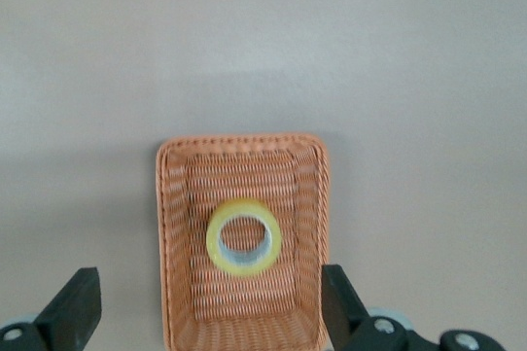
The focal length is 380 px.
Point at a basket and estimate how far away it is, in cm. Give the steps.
Position in the image: (224, 318)
Edge pixels: (161, 251), (327, 245)
Apparent span = sqrt((327 - 161)^2 + (251 - 245)^2) = 166 px
Real span: about 24.0 cm
Distance = focal length * real span / apparent span = 380 * 24.0 / 166 = 54.9 cm
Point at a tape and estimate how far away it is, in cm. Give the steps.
Position in the image: (236, 263)
Edge pixels: (244, 198), (244, 275)
Apparent span = 275 - 198 = 77 px
Real span: about 11.7 cm
Distance = focal length * real span / apparent span = 380 * 11.7 / 77 = 57.7 cm
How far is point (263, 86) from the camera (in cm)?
58.0
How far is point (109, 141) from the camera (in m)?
0.579
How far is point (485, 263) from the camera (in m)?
0.617
